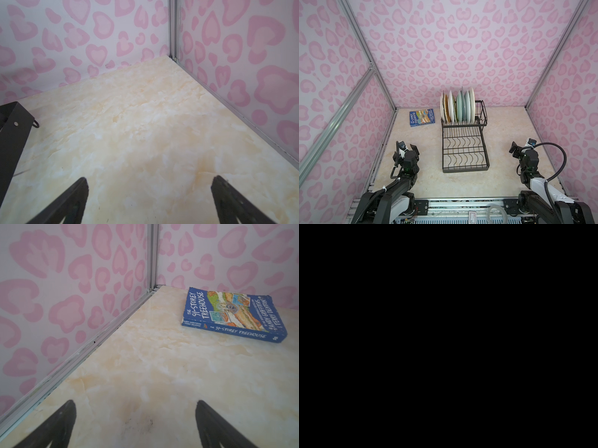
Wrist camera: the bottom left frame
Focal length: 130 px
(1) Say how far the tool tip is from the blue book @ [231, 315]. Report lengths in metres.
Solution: 0.322 metres.
